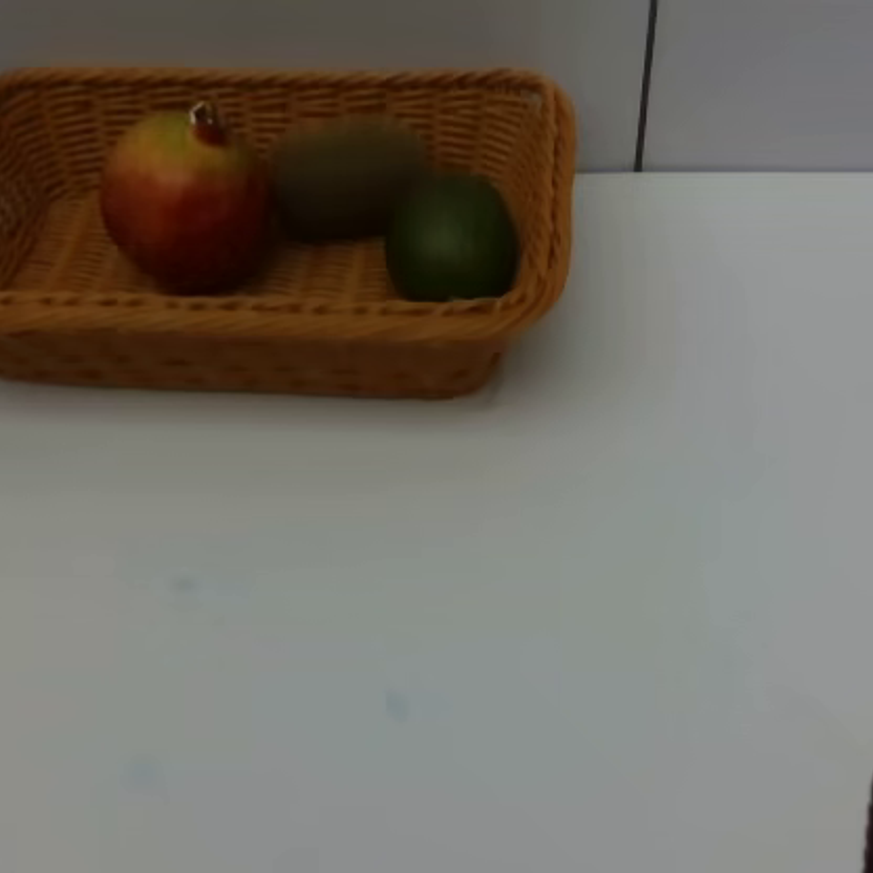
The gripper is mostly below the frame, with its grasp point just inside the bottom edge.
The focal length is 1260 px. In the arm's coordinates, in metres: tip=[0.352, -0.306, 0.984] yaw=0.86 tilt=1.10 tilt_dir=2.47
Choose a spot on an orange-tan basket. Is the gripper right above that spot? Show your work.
Orange-tan basket: at (219, 347)
Spot straight below the gripper: below the picture
Gap right in the picture: about -0.091 m
Gap up in the picture: about 0.345 m
Picture right, in the arm's axes = (cos(yaw), sin(yaw)) = (cos(0.86), sin(0.86)) = (0.652, 0.758)
Picture up, in the arm's axes = (-sin(yaw), cos(yaw)) = (-0.758, 0.652)
Move = gap right * picture right + gap up * picture up = -0.091 * (0.652, 0.758) + 0.345 * (-0.758, 0.652) = (-0.321, 0.156) m
Goal = tip + move = (0.352, -0.306) + (-0.321, 0.156) = (0.031, -0.150) m
Distance to move = sqrt((-0.321)^2 + 0.156^2) = 0.357 m
Lined up (within 0.02 m)? 0.357 >= 0.02, so no
